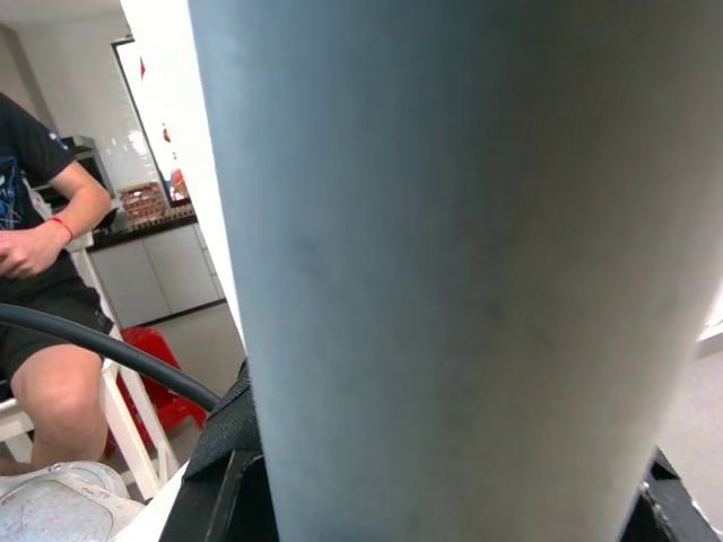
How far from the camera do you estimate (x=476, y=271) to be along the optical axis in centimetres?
4.5

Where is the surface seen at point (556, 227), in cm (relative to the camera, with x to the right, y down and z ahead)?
(1.8, -0.3, 4.3)

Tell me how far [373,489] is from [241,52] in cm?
5.4

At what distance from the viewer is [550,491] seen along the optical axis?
5.8 cm

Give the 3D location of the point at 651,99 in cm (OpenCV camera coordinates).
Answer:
(2.6, -1.5, 4.1)

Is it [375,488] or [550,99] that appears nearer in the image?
[550,99]

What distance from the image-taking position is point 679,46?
0.129 ft

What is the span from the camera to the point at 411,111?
0.040 meters

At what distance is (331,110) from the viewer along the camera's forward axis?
0.141ft

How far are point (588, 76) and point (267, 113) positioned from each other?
1.17 inches

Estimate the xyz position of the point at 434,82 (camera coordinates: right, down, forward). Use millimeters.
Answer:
(6, -16, 39)

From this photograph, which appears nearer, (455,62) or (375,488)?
(455,62)

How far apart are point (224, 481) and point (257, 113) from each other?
0.048 metres

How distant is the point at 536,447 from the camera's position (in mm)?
54

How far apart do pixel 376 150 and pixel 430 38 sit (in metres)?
0.010

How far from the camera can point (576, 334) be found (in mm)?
48

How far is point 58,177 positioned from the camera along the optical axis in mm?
1023

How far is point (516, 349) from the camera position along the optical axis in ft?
0.158

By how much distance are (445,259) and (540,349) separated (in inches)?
0.58
